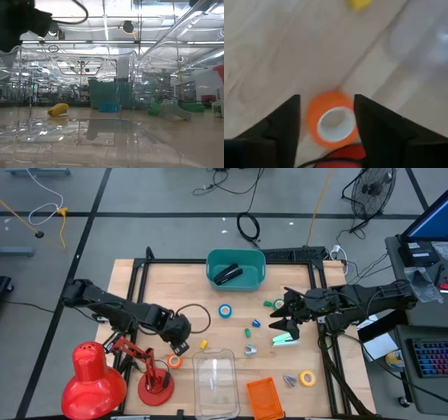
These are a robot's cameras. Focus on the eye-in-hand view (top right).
The roll at pixel <331, 122> within 6cm of the fingers' ends? Reply YES or NO.
NO
